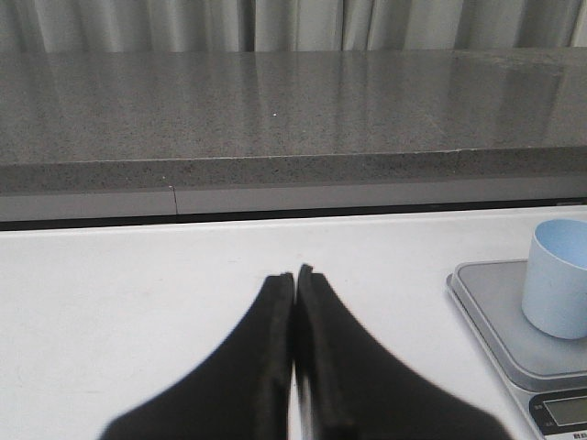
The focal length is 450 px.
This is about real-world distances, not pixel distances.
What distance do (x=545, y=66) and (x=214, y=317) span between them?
91.2 cm

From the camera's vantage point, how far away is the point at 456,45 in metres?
1.179

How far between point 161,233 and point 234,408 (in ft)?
1.797

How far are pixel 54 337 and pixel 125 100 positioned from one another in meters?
0.449

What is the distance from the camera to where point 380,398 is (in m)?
0.065

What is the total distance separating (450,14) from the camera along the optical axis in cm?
112.8

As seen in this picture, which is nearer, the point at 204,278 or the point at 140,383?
the point at 140,383

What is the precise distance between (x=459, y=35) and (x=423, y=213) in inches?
29.04

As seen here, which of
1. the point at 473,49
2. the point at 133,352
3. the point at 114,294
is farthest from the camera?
the point at 473,49

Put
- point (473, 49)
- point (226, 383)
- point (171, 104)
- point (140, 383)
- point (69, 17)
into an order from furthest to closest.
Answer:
1. point (473, 49)
2. point (69, 17)
3. point (171, 104)
4. point (140, 383)
5. point (226, 383)

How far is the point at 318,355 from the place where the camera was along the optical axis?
8.1cm

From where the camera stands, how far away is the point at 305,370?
92 millimetres

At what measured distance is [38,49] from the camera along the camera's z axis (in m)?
1.105

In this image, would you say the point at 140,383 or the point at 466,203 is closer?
the point at 140,383

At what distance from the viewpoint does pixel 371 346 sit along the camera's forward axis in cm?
8.2

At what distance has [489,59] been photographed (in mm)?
1049

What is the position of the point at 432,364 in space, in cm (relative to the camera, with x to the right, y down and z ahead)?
(12.4, 14.8, 40.7)

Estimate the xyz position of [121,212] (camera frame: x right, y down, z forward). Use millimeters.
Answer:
(-228, 17, 597)

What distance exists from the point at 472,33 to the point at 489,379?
1.052 m

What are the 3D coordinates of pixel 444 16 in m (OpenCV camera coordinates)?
(0.376, -0.458, 1.136)

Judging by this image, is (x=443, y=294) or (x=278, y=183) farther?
(x=278, y=183)

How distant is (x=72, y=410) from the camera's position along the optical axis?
0.366 metres

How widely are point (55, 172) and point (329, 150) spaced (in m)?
0.342
